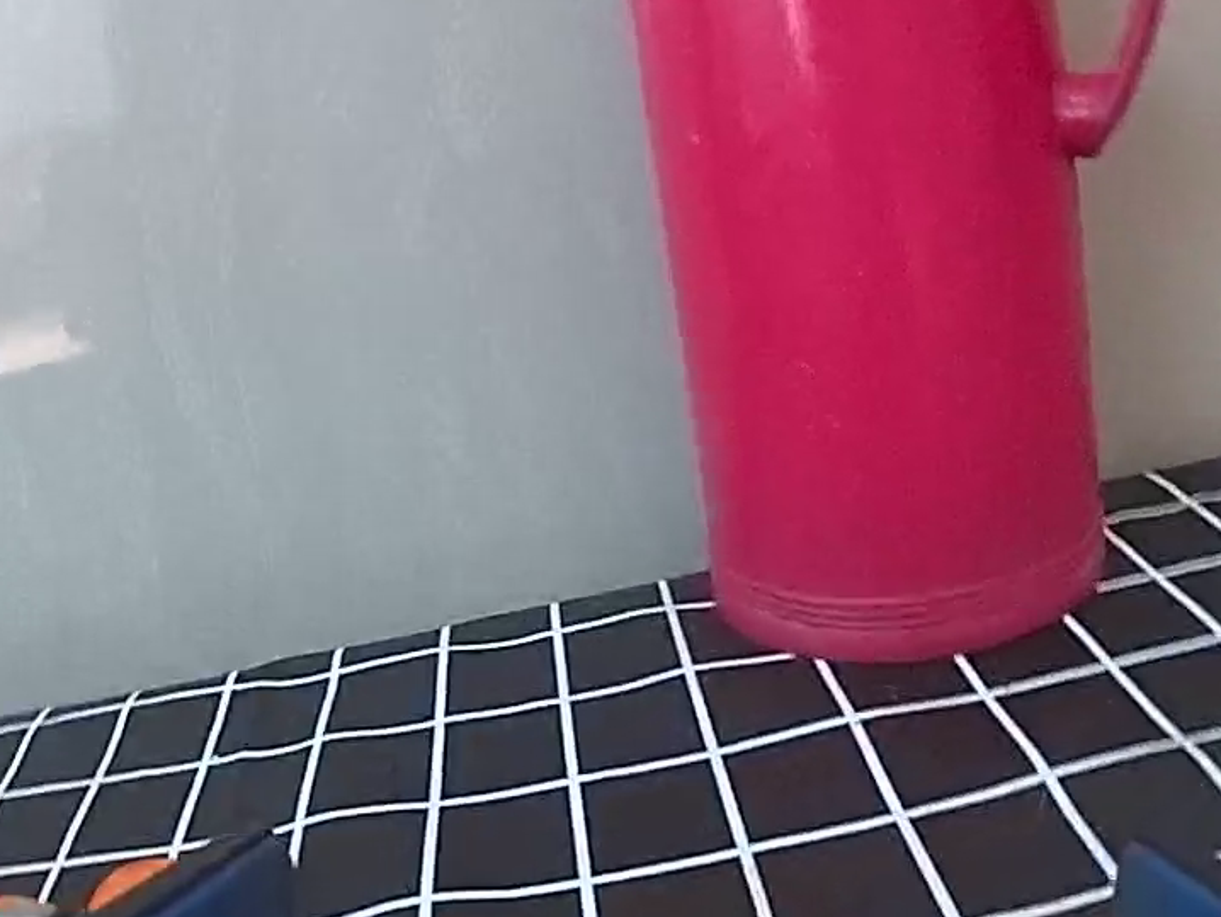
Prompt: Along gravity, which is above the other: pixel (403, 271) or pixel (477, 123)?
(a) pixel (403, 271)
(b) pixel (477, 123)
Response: b

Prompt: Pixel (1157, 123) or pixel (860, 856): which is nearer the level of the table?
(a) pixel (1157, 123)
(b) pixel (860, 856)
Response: b

